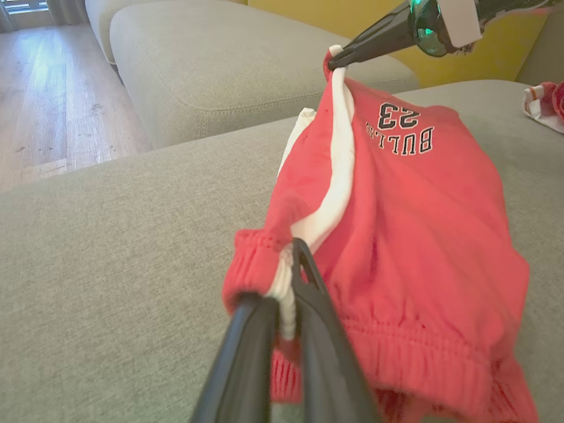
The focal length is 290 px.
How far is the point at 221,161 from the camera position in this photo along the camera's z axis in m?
0.26

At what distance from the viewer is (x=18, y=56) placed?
180.9 centimetres

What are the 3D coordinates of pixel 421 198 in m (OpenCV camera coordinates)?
(0.084, -0.008, 0.173)

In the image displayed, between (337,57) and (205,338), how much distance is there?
0.26 meters

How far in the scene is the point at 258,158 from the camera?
10.40 inches

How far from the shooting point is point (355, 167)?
16.9 cm

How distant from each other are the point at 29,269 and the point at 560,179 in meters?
0.41

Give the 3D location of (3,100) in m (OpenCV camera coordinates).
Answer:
(-1.282, -0.514, 1.283)

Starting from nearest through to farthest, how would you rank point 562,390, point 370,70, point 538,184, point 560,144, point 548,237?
point 562,390, point 548,237, point 538,184, point 560,144, point 370,70

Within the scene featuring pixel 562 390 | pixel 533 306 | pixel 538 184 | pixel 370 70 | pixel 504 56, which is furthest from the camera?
pixel 504 56

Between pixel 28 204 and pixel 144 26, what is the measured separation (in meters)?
0.81

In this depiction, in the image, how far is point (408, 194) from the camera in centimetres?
17.5

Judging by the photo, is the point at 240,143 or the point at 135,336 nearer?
the point at 135,336

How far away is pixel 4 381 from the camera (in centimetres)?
11.9

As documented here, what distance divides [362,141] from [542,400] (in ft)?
0.54

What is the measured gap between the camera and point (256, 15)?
3.105 ft

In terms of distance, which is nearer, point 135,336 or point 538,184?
point 135,336

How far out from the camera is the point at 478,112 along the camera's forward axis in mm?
361

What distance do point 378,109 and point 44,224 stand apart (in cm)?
28.3

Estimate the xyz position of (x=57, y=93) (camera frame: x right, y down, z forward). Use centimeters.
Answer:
(-105.5, -55.6, 134.0)

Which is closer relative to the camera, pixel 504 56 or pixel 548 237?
pixel 548 237

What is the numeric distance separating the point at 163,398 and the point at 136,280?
67 mm

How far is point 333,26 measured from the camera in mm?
899
